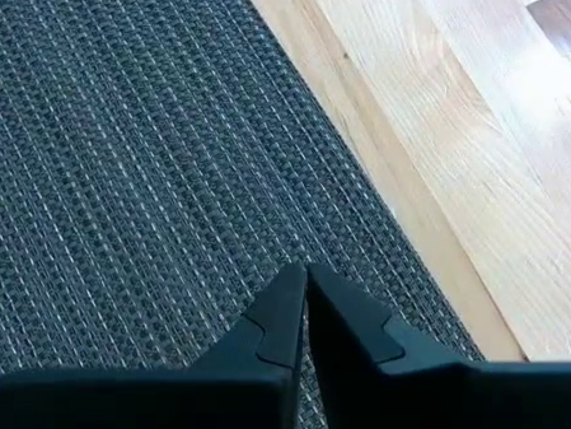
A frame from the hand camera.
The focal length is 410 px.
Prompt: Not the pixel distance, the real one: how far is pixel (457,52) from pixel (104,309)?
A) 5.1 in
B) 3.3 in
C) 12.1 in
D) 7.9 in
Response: D

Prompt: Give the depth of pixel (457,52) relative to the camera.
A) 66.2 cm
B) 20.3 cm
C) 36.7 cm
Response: B

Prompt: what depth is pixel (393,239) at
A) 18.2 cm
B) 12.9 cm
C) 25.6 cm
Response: A

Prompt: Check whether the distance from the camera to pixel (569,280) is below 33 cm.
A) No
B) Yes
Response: B

